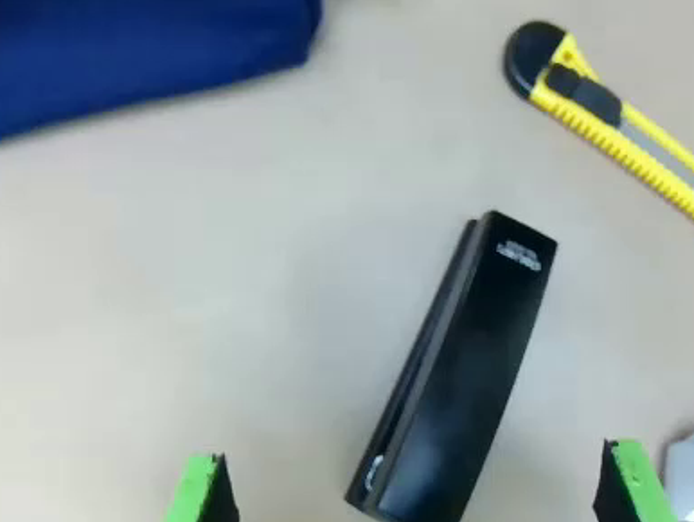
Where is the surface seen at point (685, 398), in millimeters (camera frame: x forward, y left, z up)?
(251, -146, -58)

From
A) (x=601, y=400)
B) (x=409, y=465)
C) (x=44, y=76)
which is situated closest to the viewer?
(x=409, y=465)

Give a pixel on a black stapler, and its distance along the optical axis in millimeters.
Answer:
[457, 375], 206 millimeters

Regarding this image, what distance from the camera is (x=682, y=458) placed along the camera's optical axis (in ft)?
0.806

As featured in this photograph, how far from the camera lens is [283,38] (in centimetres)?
23.1

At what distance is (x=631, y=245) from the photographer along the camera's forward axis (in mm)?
259

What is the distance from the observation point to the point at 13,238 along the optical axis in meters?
0.241

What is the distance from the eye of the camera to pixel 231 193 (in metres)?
0.250

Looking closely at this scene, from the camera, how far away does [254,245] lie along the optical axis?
0.812ft

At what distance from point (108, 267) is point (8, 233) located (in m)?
0.047

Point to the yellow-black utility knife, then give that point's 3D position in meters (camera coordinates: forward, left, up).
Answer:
(635, 143), at (0.258, -0.123, 0.052)

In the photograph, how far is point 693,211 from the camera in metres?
0.258

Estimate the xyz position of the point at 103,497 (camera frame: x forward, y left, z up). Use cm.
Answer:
(22.9, 9.5, -9.0)

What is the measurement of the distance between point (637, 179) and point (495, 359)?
0.117 metres

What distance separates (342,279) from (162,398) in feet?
0.269

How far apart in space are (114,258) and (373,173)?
0.106 m

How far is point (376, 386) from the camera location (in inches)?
9.57

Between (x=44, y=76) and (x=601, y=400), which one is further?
(x=601, y=400)

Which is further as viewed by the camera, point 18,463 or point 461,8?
point 461,8
